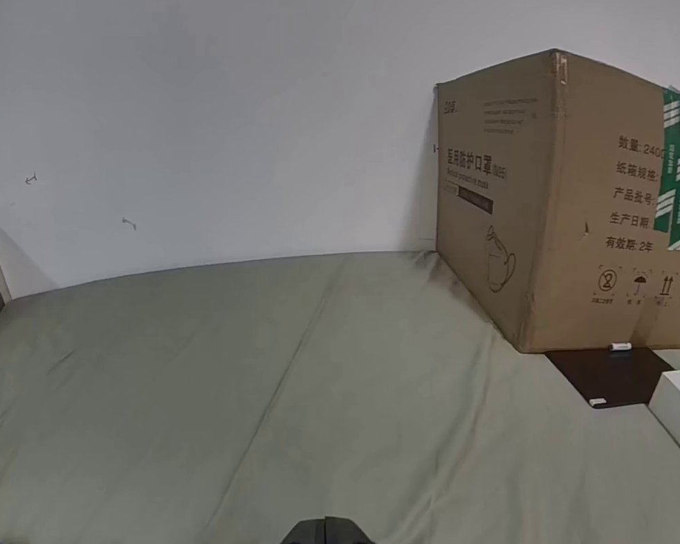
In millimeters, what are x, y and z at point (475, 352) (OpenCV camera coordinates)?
(228, 127, 618)

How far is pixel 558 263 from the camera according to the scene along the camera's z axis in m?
0.566

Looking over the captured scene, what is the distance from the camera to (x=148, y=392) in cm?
53.7

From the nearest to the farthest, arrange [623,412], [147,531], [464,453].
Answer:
[147,531]
[464,453]
[623,412]

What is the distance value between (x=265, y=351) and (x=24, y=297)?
109.2cm

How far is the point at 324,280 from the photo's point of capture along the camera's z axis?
3.105 ft

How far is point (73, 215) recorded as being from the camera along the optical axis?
1.062 metres

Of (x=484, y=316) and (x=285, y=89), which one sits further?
(x=285, y=89)

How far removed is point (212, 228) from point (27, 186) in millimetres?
672

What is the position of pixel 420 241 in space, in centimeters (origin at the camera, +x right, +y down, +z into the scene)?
(24.5, -9.7, 118.0)

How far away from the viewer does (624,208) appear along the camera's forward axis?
0.531 m

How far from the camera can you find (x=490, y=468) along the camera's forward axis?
38.1 centimetres

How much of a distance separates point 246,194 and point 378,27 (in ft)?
1.995

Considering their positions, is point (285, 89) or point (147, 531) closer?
point (147, 531)

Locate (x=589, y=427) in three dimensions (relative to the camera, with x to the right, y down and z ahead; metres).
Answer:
(0.346, 0.191, 0.433)

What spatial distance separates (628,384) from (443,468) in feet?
1.272

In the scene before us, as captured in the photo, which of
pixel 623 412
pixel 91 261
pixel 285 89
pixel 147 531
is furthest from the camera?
pixel 91 261

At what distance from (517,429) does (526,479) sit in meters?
0.087

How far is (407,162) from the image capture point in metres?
1.104

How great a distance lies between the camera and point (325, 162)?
1091 millimetres

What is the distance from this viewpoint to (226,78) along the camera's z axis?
0.990 m

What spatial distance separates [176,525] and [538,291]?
610mm

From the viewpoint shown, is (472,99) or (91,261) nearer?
(472,99)
